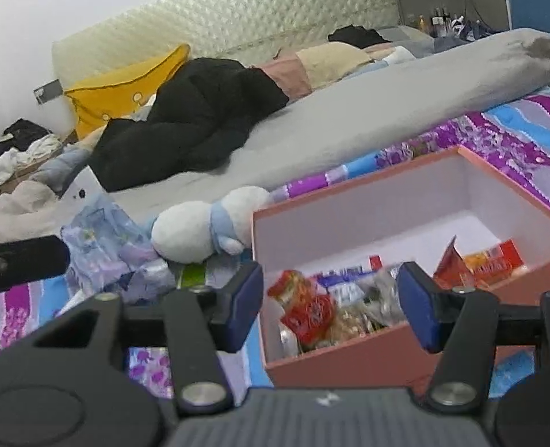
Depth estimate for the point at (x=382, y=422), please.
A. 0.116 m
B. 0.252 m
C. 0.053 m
C

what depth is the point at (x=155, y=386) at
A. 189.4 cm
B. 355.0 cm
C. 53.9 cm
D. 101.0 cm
C

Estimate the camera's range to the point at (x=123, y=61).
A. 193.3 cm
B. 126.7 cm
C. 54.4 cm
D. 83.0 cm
A

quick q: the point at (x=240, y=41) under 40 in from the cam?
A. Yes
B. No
B

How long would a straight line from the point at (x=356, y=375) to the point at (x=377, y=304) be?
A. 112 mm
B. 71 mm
A

